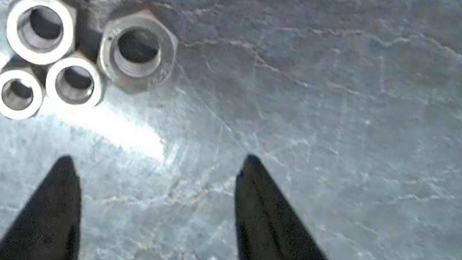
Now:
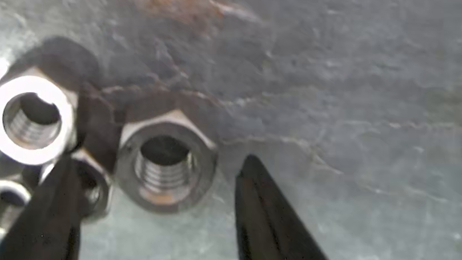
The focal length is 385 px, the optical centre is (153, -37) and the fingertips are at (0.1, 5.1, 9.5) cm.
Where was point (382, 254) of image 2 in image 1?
[309, 137]
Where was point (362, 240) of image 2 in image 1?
[294, 125]
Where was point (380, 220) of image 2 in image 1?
[307, 109]
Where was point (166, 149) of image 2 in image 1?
[140, 51]
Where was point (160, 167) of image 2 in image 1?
[136, 64]
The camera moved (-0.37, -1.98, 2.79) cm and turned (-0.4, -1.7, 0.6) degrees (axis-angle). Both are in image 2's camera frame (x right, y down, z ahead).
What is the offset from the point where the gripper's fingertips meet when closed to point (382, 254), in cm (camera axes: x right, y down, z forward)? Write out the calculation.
Same point in image 1: (309, 137)
Lens distortion: small
With the camera's turn undone = (309, 137) rotated by (0.4, 1.7, -0.6) degrees = (324, 134)
Disparity in y = 134 - 254 = -120 px
Pixels from centre = 134 - (-37) = 171 px
Depth = (focal length * move down - pixels from centre * move ahead) / disparity = (385 * (-1.98) - 171 * 2.79) / (-120) = (-762.3 - 477.09) / (-120) = -1239.39 / (-120) = 10.3 cm
Right of the camera ~ 6.1 cm
Down from the camera ~ 7.3 cm
From the fingertips = (right, down, depth) - fingertips = (6.1, 7.3, 10.3) - (0.1, 5.1, 9.5) = (6.0, 2.2, 0.8) cm
Would closing now pinch that exact spot? no
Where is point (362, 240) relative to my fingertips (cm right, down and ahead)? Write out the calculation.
Same point in image 1: (294, 125)
Lens distortion: small
With the camera's turn undone = (294, 125) rotated by (0.4, 1.7, -0.6) degrees = (308, 122)
Disparity in y = 122 - 240 = -118 px
Pixels from centre = 122 - (-37) = 159 px
Depth = (focal length * move down - pixels from centre * move ahead) / disparity = (385 * (-1.98) - 159 * 2.79) / (-118) = (-762.3 - 443.61) / (-118) = -1205.91 / (-118) = 10.2 cm
Right of the camera ~ 5.5 cm
Down from the camera ~ 6.8 cm
From the fingertips = (right, down, depth) - fingertips = (5.5, 6.8, 10.2) - (0.1, 5.1, 9.5) = (5.4, 1.7, 0.7) cm
Would closing now pinch that exact spot? no
